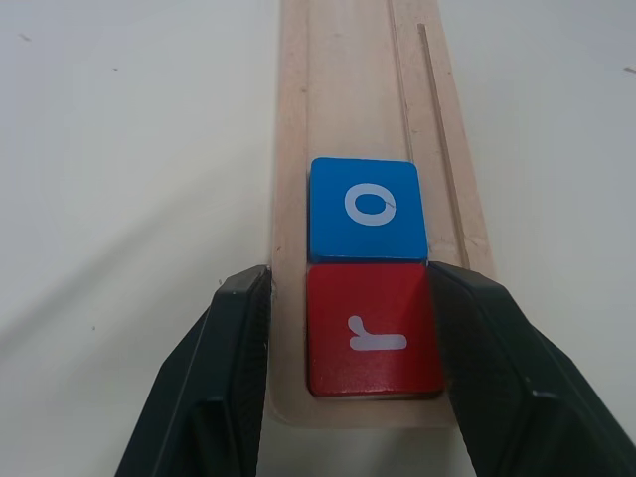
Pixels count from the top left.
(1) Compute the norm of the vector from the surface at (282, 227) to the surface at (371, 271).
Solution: 2.8 cm.
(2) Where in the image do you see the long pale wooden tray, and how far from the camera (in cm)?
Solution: (338, 88), 13.5 cm
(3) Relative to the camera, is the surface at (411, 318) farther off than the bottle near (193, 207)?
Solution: I can't tell, because I don't see any bottle.
